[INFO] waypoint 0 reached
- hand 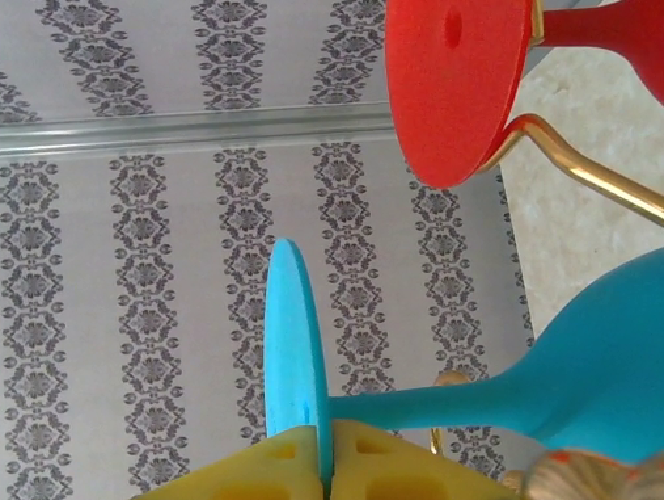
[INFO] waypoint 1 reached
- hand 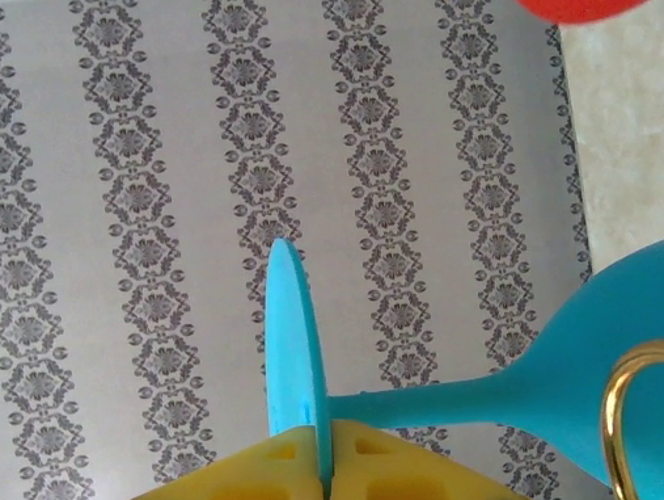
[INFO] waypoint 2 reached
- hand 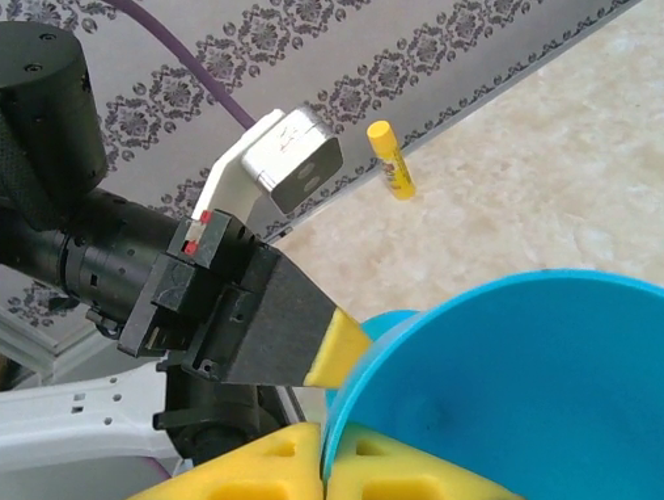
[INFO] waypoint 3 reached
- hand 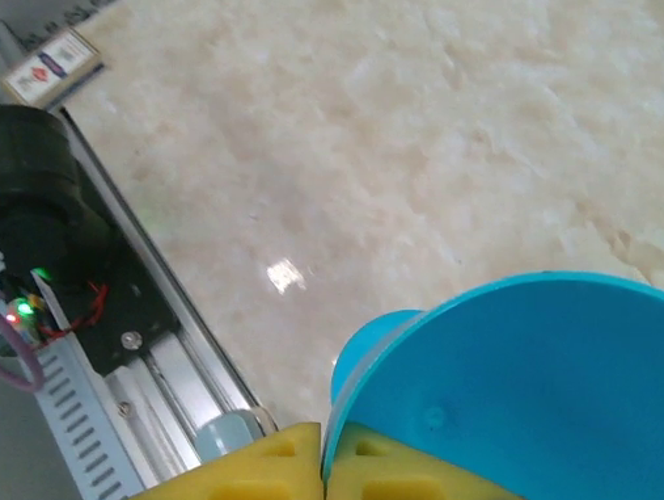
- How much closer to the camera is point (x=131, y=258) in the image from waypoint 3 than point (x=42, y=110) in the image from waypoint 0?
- 20.5 cm
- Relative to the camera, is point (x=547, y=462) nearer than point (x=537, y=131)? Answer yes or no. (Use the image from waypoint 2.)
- yes
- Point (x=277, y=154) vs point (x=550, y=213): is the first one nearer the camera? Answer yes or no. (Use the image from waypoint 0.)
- no
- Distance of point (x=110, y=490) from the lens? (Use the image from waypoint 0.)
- 59.4 cm
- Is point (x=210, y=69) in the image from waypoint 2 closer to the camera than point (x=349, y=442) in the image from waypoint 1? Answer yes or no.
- no
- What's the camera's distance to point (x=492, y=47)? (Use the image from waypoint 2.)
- 71.8 cm
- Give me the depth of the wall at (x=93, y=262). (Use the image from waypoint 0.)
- 63.9 cm
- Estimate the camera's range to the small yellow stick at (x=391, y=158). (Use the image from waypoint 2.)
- 57.8 cm
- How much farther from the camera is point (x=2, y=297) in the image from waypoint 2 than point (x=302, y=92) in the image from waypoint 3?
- 17.5 cm
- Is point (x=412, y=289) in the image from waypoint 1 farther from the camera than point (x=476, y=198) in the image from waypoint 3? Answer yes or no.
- yes
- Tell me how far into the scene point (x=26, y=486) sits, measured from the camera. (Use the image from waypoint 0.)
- 57.8 cm
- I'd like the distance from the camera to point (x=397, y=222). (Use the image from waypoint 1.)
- 60.3 cm
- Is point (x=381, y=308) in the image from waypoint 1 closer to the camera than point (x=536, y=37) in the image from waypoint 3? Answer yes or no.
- no
